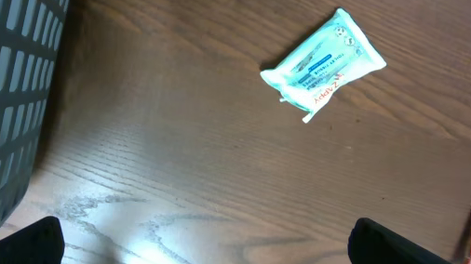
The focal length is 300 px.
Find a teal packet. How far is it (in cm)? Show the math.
Location: (335, 57)
Edges: (285, 100), (364, 35)
Span in the image = sqrt((364 - 285)^2 + (100 - 35)^2) = 102 px
True span: about 11.9 cm
Distance from the camera = focal length * true span / span in the image = 300 * 11.9 / 102 = 35.0 cm
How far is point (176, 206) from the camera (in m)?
0.36
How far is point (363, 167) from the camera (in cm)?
40.1
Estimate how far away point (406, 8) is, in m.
0.39
